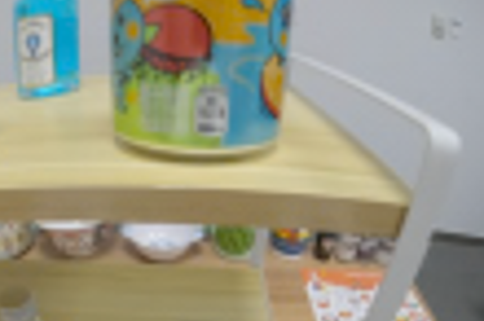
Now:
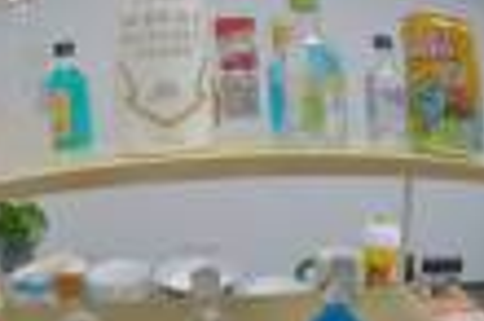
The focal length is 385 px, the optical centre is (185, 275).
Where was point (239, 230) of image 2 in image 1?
hidden
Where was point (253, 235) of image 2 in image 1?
hidden
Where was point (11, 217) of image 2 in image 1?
out of view
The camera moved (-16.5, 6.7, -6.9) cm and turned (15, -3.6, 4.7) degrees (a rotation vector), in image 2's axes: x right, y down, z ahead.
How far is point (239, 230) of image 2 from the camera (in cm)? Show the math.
Match in image 1: hidden, so can't triangulate
Estimated depth: about 209.9 cm
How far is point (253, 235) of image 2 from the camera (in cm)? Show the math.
Match in image 1: hidden, so can't triangulate
Estimated depth: about 210.7 cm
